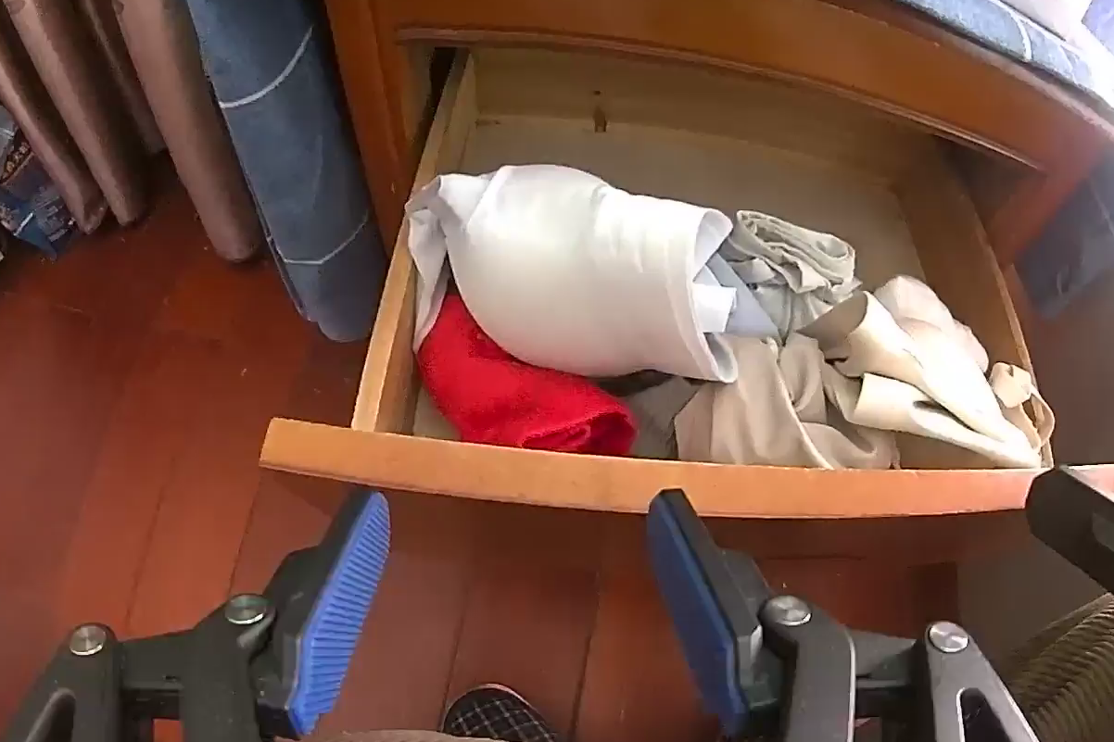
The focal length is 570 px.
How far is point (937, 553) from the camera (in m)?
0.194
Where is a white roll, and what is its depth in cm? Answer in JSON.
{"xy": [580, 270], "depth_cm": 17.6}
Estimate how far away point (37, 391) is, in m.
0.560
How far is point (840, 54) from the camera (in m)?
0.205
